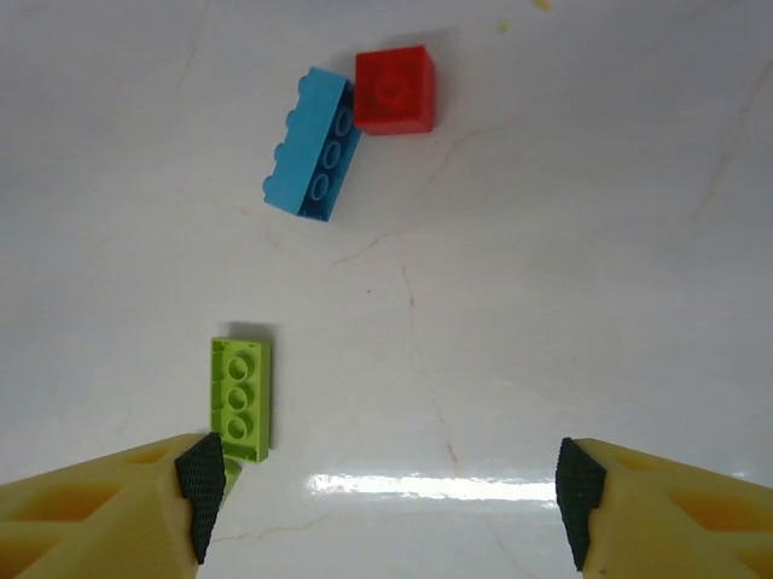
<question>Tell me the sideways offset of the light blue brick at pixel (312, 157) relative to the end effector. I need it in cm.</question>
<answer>It comes to 3.4 cm left.</answer>
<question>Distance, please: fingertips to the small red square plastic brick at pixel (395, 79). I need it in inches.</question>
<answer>It's 6.5 in.</answer>
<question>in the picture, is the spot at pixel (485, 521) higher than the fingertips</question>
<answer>No.</answer>
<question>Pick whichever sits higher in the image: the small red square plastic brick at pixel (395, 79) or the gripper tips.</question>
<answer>In the image, the small red square plastic brick at pixel (395, 79) appears higher than the gripper tips.</answer>
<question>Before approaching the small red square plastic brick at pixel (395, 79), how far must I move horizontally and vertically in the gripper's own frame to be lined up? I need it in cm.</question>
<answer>Move 0.2 cm right and 6.2 cm up.</answer>
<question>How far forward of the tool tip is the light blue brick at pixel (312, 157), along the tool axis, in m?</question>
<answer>0.143 m forward.</answer>
